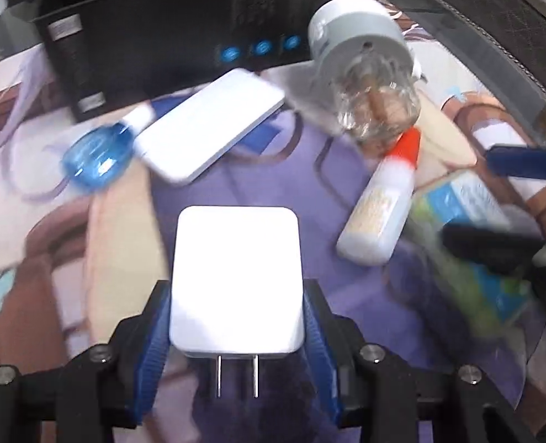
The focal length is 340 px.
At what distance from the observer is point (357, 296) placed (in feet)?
0.453

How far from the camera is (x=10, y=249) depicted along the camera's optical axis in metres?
0.127

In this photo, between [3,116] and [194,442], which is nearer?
[194,442]

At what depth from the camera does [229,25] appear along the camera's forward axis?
6.40 inches

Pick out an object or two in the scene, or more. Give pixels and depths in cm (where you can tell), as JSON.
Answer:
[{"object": "printed mat", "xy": [31, 188], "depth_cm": 14.4}, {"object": "chair", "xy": [514, 14]}]

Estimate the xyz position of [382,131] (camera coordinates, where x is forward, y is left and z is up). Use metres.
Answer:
(0.167, -0.058, 0.046)

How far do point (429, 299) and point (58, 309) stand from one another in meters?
0.162

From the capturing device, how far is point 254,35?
6.91 inches

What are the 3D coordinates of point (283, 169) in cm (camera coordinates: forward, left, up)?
(16.5, -0.5, 2.5)

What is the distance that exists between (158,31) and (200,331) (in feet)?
0.469

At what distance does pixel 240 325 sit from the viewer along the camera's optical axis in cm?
10.8

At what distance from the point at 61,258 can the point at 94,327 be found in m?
0.037

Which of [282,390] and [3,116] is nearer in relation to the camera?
[282,390]

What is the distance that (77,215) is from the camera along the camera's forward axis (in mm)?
140

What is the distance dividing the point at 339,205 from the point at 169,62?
0.389 feet

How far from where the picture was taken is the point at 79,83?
145 millimetres

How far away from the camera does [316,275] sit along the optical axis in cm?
14.1
